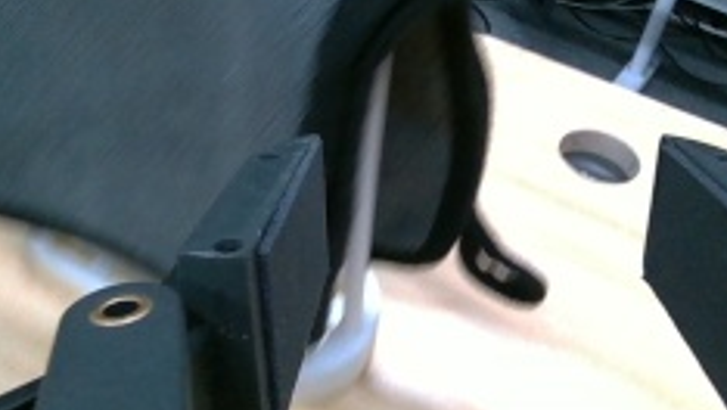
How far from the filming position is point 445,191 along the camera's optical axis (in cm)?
20.7

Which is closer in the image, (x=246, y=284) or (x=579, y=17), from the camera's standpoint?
(x=246, y=284)

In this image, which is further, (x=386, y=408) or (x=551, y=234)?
(x=551, y=234)

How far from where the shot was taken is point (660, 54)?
1739mm

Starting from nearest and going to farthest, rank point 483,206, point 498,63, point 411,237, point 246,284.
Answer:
point 246,284 < point 411,237 < point 483,206 < point 498,63

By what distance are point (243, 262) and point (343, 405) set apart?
20.8cm

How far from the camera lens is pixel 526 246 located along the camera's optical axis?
33.6 cm

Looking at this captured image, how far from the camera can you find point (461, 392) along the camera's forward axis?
0.275m

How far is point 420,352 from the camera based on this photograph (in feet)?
0.947

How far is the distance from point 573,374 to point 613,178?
146 mm

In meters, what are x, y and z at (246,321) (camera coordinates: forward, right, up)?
(0.077, -0.012, -0.013)

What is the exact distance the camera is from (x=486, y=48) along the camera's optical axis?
18.59 inches

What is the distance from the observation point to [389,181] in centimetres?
20.8

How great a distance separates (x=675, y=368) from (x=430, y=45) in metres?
0.202

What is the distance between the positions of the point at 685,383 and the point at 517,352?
74 millimetres

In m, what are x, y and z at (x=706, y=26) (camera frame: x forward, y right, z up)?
(1.824, 0.990, 0.514)

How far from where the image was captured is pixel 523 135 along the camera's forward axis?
40.3 centimetres

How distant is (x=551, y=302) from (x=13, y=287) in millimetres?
234

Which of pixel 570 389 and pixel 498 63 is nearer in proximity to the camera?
pixel 570 389

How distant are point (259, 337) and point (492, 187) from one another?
11.82 inches

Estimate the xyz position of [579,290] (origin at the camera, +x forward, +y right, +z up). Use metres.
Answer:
(0.318, 0.104, -0.041)

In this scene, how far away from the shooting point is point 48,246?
0.973ft

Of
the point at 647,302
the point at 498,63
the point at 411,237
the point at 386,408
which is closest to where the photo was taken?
the point at 411,237
